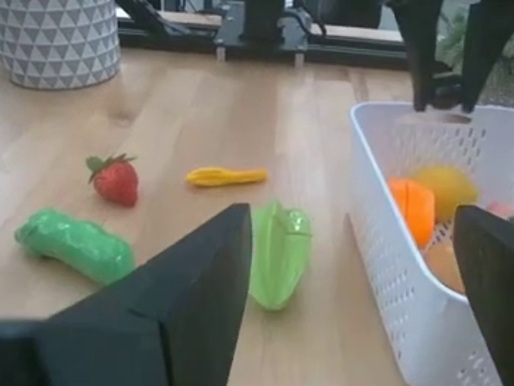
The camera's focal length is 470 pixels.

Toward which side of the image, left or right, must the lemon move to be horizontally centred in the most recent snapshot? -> left
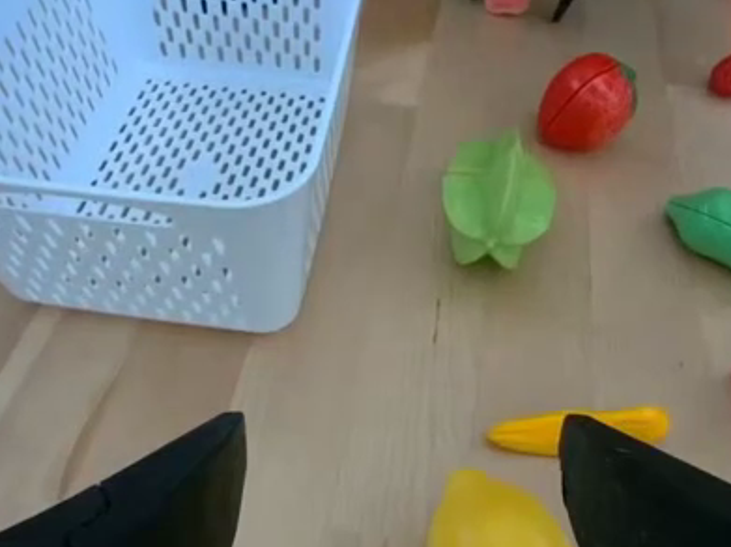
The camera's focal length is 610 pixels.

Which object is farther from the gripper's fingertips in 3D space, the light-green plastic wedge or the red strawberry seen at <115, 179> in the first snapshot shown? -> red strawberry
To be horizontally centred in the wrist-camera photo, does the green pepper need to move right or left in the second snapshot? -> left
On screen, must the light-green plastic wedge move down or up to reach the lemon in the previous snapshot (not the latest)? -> up
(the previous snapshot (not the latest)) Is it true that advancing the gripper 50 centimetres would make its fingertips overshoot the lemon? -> Yes.
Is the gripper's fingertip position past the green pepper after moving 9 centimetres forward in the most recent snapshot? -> No.
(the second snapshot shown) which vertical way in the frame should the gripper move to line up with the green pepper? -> up
